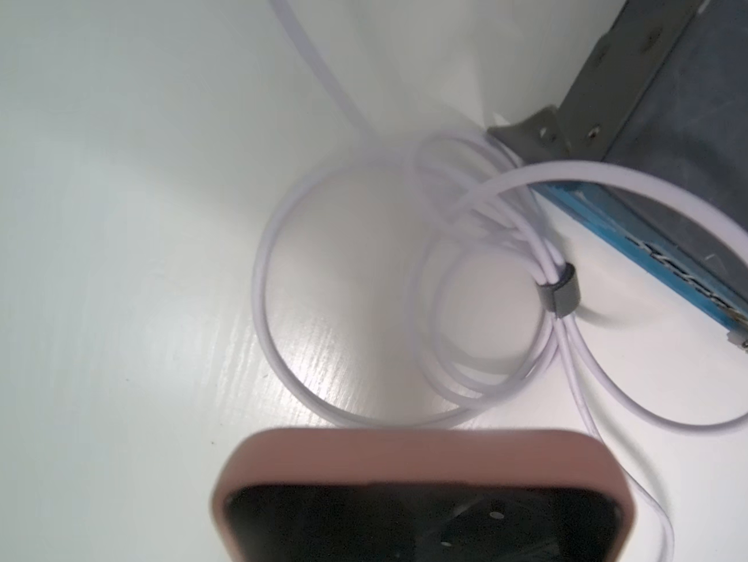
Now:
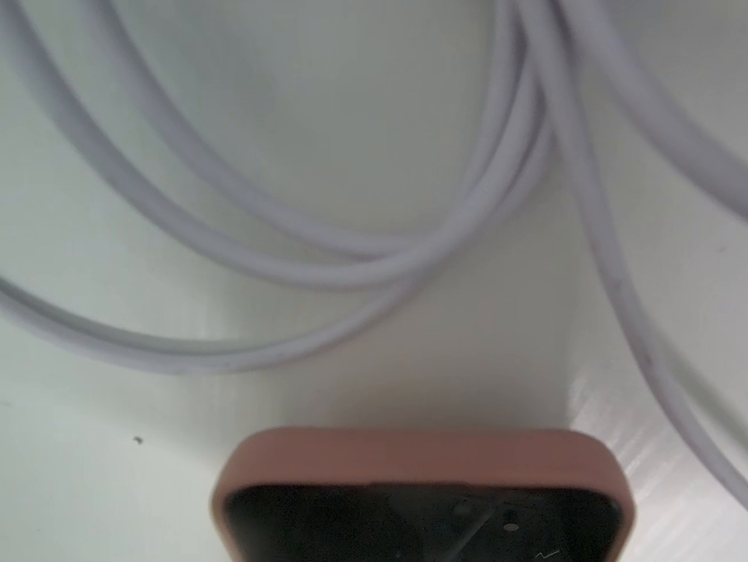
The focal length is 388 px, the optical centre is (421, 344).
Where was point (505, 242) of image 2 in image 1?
[530, 388]
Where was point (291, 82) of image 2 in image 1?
[463, 334]
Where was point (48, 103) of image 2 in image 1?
[366, 335]
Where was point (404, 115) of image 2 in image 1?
[500, 346]
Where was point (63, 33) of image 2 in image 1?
[383, 316]
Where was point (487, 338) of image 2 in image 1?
[517, 424]
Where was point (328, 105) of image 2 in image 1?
[474, 342]
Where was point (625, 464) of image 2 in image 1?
hidden
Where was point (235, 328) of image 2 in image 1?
[409, 419]
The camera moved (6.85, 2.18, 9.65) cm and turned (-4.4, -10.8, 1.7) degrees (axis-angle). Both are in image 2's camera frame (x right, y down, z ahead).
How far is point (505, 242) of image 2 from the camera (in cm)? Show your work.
In image 1: (530, 388)
Lens distortion: small
Without the rotation = (530, 388) rotated by (4.4, 10.8, -1.7) degrees = (614, 356)
Parallax in y = 356 - 242 = 114 px
Pixels from centre = 356 - 344 = 12 px
Depth = (focal length · move down - pixels from centre · move ahead) / parallax = (388 · 2.18 - 12 · 9.65) / 114 = (845.84 - 115.8) / 114 = 730.04 / 114 = 6.4 cm
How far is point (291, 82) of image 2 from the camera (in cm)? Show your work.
In image 1: (463, 334)
Lens distortion: small, but non-square pixels can throw off triangulation
Depth by eye ≈ 6.1 cm
